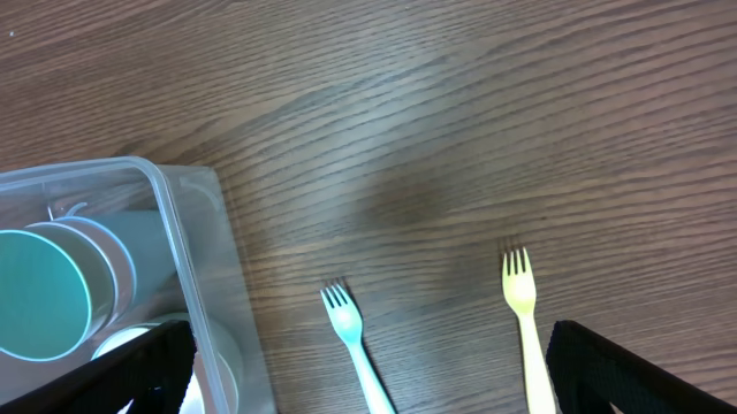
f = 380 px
Q: Please report the distance between the fingertips and the mint-green round plastic cup near (47, 311). (Unit: metres)
A: 0.218 metres
Q: Is the gripper going to be short of the pale green fork near (518, 281) even after moving 0.14 metres in the direction it points?
A: Yes
Q: So is the pale green fork near (518, 281) left of the fingers, or right of them?
A: Right
